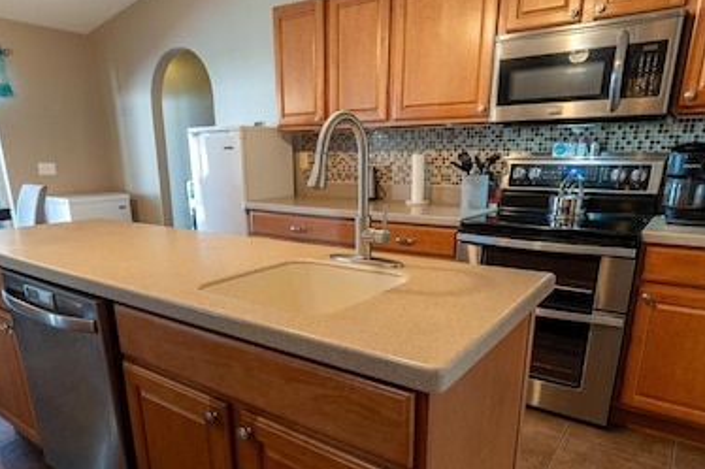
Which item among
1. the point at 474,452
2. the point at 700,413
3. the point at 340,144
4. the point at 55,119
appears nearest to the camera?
the point at 474,452

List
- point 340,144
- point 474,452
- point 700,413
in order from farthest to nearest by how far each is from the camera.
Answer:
1. point 340,144
2. point 700,413
3. point 474,452

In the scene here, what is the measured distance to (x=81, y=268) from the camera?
1304 millimetres

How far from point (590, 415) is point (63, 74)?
17.5 ft

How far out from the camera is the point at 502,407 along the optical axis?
3.41ft

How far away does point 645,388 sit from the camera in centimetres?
197

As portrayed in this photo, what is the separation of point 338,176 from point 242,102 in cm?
107

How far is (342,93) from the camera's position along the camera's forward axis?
3.01m

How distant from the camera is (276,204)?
3.11 meters

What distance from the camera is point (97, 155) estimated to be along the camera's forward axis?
507cm

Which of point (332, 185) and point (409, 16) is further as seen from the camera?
point (332, 185)

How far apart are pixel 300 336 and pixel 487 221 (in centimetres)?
169

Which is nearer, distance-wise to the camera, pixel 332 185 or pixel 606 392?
pixel 606 392

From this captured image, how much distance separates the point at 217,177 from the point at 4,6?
104 inches

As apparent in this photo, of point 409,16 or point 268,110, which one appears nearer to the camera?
point 409,16

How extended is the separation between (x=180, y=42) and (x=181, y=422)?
3.95 m

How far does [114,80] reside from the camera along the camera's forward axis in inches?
193

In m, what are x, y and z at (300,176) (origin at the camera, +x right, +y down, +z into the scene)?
(-0.41, -0.41, 3.68)

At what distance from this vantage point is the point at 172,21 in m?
4.30

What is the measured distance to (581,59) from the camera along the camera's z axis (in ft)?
7.26

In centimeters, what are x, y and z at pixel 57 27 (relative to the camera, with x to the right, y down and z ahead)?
(-285, -194, 474)

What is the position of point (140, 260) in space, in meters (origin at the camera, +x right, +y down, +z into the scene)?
(-0.64, 0.09, 1.39)

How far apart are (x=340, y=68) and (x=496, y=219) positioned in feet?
4.45
